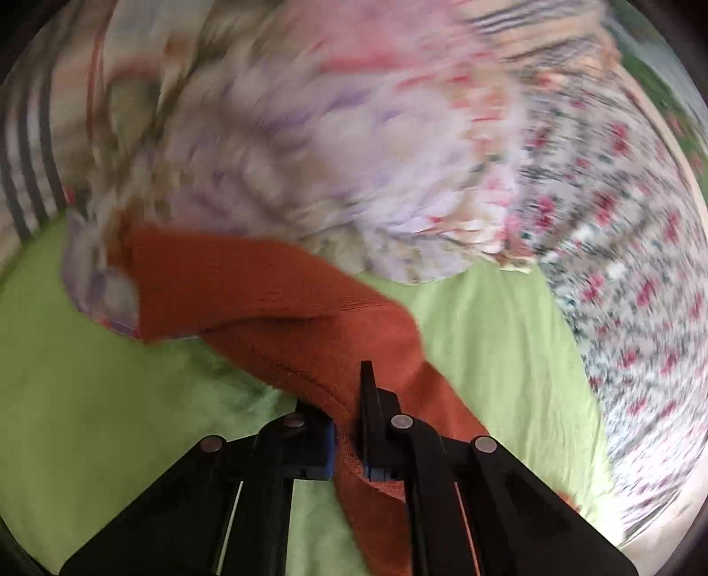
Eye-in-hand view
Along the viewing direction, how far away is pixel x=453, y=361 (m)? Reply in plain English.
From the lens, pixel x=453, y=361 is about 0.218 metres away.
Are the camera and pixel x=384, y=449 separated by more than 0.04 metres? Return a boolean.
True
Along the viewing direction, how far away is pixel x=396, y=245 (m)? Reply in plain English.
Pixel x=396, y=245 has a depth from the camera of 0.184 metres.
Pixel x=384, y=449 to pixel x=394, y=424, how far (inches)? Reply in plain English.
A string stretched from pixel x=384, y=449 to pixel x=394, y=424 would measure 0.3 inches.
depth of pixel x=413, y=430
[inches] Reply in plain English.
From the lens, pixel x=413, y=430 is about 2.9 inches away.
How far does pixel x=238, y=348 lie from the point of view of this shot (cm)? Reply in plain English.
The distance between the lens and pixel x=238, y=348 is 10.6 centimetres.
